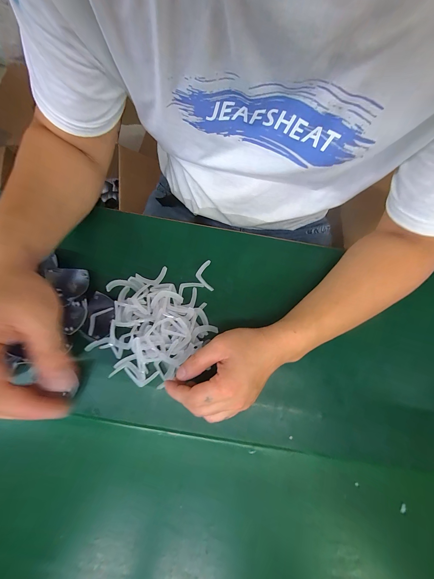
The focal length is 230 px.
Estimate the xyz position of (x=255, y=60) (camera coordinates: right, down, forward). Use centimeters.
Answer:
(3.4, -20.2, 20.3)

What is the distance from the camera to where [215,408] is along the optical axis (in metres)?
0.262

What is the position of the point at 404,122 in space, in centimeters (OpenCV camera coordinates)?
(17.3, -15.3, 21.1)

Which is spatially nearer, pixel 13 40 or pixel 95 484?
pixel 95 484

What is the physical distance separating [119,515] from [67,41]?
0.957 m

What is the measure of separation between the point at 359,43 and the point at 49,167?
33.9cm

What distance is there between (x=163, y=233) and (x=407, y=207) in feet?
1.263

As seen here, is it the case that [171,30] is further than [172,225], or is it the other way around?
[172,225]

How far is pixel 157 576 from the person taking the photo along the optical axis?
0.568 m

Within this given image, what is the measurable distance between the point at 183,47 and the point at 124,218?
0.887ft

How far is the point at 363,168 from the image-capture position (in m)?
0.280

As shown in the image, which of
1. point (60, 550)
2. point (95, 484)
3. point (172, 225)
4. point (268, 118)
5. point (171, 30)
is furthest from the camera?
point (95, 484)

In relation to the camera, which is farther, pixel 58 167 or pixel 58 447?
pixel 58 447

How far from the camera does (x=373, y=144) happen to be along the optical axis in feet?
0.774

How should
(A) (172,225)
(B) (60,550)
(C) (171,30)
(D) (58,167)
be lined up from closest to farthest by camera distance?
(C) (171,30), (D) (58,167), (A) (172,225), (B) (60,550)

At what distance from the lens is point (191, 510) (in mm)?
661

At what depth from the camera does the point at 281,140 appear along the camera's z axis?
275 millimetres

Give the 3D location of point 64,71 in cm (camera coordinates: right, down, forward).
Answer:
(-15.2, -21.7, 22.9)

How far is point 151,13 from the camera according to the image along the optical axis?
184 mm

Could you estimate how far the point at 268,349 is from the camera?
0.277 m

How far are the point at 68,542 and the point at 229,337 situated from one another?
28.64 inches

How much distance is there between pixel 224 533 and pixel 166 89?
0.936 metres

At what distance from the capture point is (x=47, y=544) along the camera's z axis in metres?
0.542
